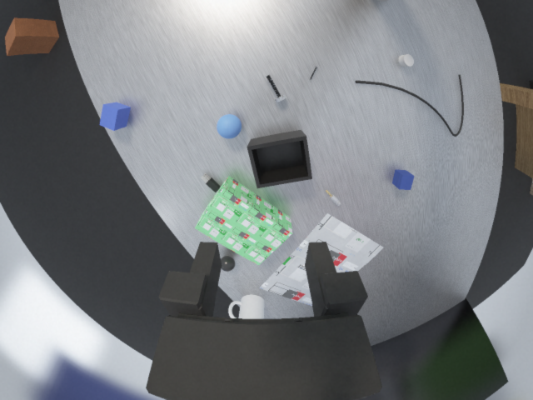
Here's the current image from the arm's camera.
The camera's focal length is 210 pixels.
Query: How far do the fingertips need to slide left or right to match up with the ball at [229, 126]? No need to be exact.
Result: About 54 mm to the left.
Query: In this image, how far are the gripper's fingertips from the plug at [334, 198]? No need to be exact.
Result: Around 302 mm to the plug at [334, 198].
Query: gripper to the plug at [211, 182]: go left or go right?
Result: The answer is left.
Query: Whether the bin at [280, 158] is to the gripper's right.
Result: Yes.
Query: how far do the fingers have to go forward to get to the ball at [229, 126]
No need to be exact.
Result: Still 228 mm.
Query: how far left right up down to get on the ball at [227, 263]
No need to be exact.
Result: Jog 86 mm to the left and 259 mm down.
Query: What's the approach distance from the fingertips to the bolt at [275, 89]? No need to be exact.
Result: The bolt at [275, 89] is 257 mm ahead.
